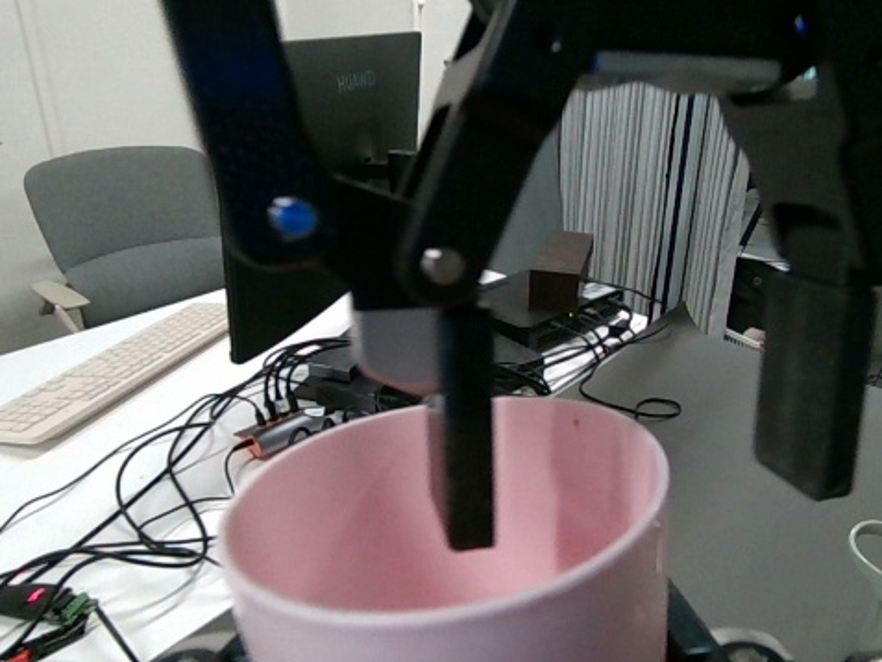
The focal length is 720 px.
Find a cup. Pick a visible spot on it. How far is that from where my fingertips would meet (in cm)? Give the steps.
Where the fingertips would meet: pixel (488, 613), depth ≈ 16.4 cm
Cup: pixel (470, 633), depth ≈ 8.3 cm
Forward = object depth - fingertip depth = 8.3 - 16.4 = -8.1 cm
Right of the fingertips ≈ 0.3 cm
Down from the fingertips ≈ -2.8 cm
Straight-line distance = √(forward² + right² + down²) = √((-8.1)² + 0.3² + (-2.8)²) = 8.6 cm
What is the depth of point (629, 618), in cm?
9.8
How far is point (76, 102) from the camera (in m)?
2.019
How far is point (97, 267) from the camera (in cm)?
176.6
